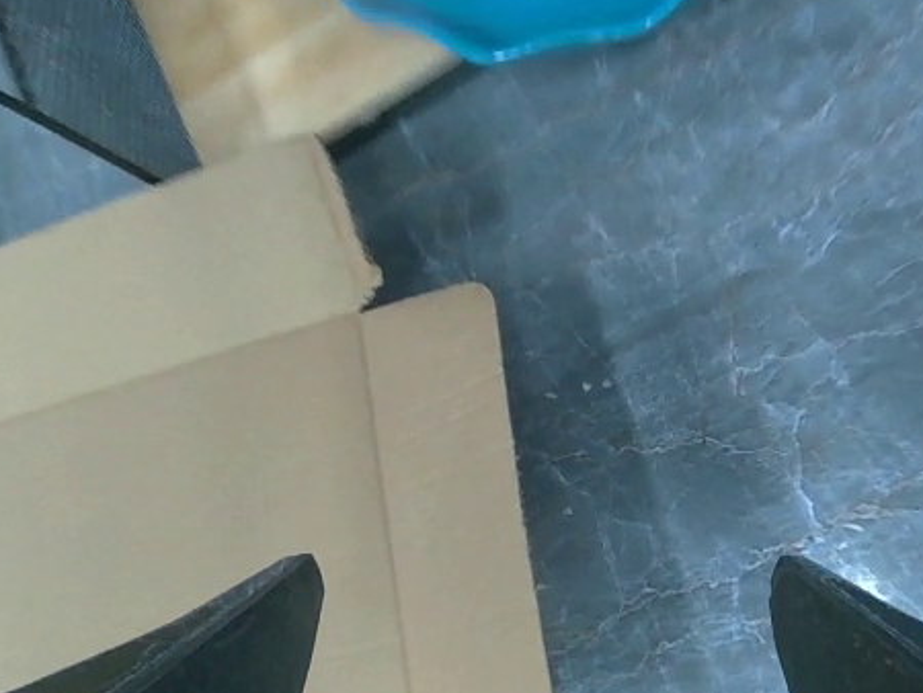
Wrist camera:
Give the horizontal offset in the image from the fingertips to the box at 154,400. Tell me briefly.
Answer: Best guess: 142 mm left.
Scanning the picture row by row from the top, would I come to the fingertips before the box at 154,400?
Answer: No.
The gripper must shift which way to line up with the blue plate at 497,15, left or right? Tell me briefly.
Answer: Left, I think.
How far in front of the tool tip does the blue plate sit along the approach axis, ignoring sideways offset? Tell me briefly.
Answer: Looks like 207 mm.
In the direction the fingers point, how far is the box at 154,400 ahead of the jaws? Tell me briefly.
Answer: About 125 mm.
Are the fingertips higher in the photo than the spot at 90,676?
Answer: Yes.
